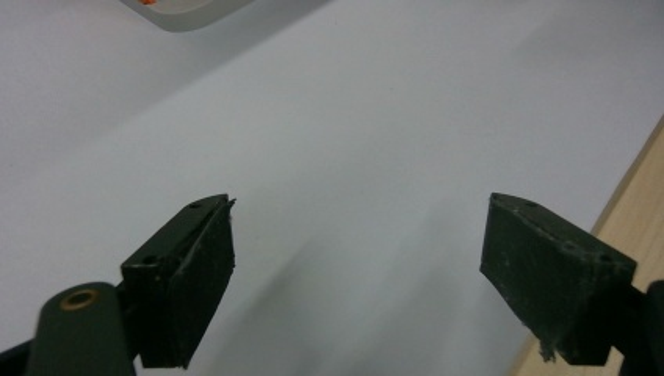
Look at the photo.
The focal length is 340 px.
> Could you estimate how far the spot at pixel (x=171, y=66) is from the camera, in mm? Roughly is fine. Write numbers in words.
one hundred ninety-seven millimetres
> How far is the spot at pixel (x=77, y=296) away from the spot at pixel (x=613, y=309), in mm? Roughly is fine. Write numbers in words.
ninety-seven millimetres
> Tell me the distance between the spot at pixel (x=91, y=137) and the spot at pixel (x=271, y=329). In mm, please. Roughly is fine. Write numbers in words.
one hundred thirty-five millimetres
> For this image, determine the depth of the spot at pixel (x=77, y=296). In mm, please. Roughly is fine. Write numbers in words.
sixty-two millimetres
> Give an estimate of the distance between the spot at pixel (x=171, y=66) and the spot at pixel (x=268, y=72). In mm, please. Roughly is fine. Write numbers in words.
fifty-nine millimetres
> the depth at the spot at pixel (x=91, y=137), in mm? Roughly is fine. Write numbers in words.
one hundred sixty-seven millimetres
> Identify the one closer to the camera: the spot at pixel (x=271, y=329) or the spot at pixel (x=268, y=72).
the spot at pixel (x=271, y=329)
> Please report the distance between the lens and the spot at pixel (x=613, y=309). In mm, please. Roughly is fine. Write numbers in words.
sixty-one millimetres
